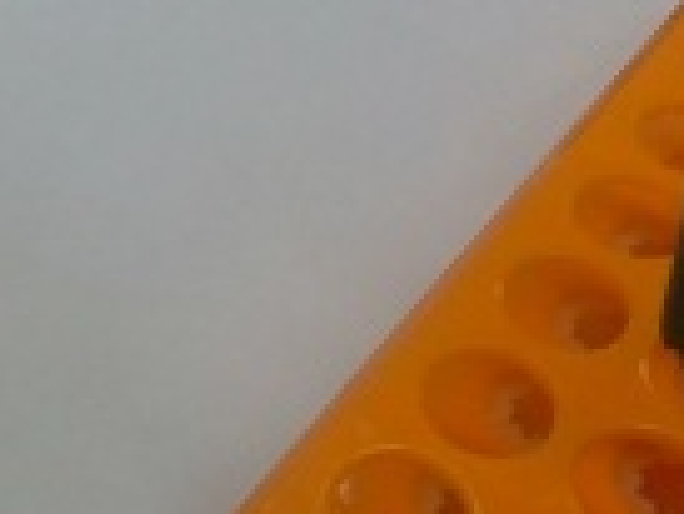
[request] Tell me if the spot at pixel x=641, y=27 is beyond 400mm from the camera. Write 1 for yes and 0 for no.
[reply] 0
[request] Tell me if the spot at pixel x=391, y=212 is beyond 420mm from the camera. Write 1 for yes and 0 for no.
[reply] 0
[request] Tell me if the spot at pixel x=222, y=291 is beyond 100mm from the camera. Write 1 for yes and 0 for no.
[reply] 1
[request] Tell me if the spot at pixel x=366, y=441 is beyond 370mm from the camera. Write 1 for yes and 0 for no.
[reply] 0
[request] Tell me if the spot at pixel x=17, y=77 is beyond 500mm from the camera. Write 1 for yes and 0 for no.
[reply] 0
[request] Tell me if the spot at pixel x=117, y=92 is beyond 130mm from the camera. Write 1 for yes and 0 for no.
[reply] 1
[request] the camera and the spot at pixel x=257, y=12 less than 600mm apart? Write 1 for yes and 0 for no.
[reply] 1
